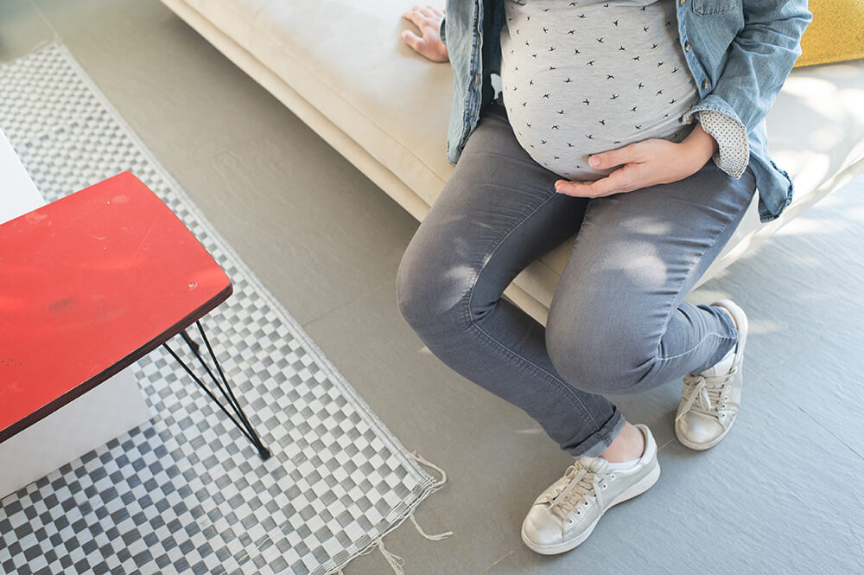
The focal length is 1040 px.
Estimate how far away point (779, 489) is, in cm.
168.6
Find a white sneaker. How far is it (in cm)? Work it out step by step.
Location: (713, 392)
Edge pixels: (692, 448), (742, 309)
Size in the image = √((742 − 692)² + (448 − 309)²) = 148 px
Actual size ≈ 24.4 cm
Depth = focal length × actual size ÷ size in the image = 1040 × 24.4 ÷ 148 = 171.5 cm
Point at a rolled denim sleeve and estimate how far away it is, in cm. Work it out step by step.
Location: (727, 142)
Edge pixels: (712, 110), (743, 173)
Size in the image = √((743 − 712)² + (173 − 110)²) = 70 px
Actual size ≈ 9.4 cm
Depth = focal length × actual size ÷ size in the image = 1040 × 9.4 ÷ 70 = 139.7 cm
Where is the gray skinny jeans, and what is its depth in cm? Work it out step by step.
Location: (591, 295)
Edge pixels: (402, 264), (731, 321)
Size in the image = √((731 − 402)² + (321 − 264)²) = 334 px
Actual size ≈ 48.5 cm
Depth = focal length × actual size ÷ size in the image = 1040 × 48.5 ÷ 334 = 151.0 cm
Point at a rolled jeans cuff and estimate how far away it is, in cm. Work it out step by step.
Location: (600, 437)
Edge pixels: (574, 456), (623, 416)
Size in the image = √((623 − 574)² + (456 − 416)²) = 63 px
Actual size ≈ 9.8 cm
Depth = focal length × actual size ÷ size in the image = 1040 × 9.8 ÷ 63 = 161.8 cm
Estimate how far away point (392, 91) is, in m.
1.90
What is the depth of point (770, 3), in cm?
140.7
